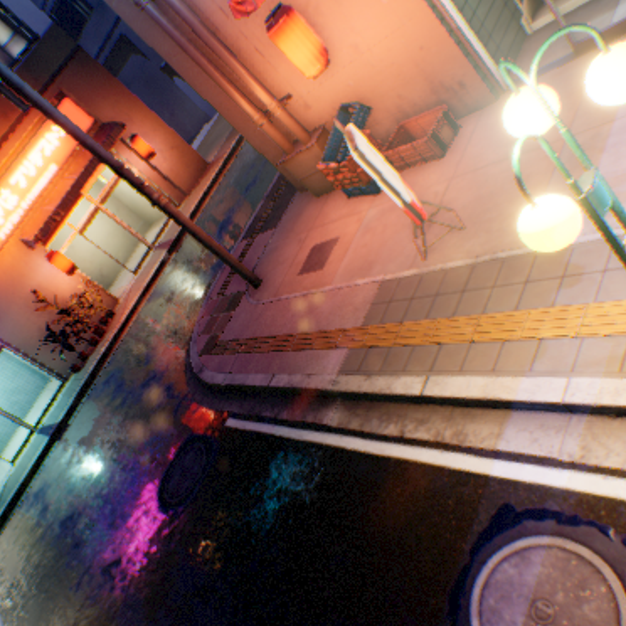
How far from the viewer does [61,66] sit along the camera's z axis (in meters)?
17.4

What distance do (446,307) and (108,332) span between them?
43.9 feet

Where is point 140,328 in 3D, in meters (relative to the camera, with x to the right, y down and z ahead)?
(-5.02, 0.48, 15.01)

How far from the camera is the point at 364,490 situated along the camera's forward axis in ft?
18.0

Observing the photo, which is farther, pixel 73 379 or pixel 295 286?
pixel 73 379

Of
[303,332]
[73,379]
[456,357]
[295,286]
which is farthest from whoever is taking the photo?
[73,379]

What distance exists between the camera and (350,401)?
255 inches

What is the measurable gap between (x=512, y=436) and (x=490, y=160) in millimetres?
3848

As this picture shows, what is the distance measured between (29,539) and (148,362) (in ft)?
16.3

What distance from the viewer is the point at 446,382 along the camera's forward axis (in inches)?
211

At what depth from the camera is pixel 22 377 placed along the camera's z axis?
18583mm

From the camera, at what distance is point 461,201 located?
23.3 ft

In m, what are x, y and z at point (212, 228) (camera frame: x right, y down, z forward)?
(-3.00, -2.44, 15.72)

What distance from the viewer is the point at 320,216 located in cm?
999

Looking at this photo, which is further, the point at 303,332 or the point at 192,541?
the point at 303,332

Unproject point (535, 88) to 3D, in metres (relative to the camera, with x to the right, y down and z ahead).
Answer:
(1.08, -1.10, 2.96)

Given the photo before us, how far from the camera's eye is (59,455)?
44.3 ft

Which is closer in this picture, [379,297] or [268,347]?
[379,297]

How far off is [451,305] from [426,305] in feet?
1.17

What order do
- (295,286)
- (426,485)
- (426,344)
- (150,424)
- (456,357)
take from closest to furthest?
(426,485), (456,357), (426,344), (295,286), (150,424)

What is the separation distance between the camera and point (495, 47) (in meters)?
8.08

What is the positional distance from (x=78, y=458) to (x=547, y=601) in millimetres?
11349

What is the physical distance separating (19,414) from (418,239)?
1711cm
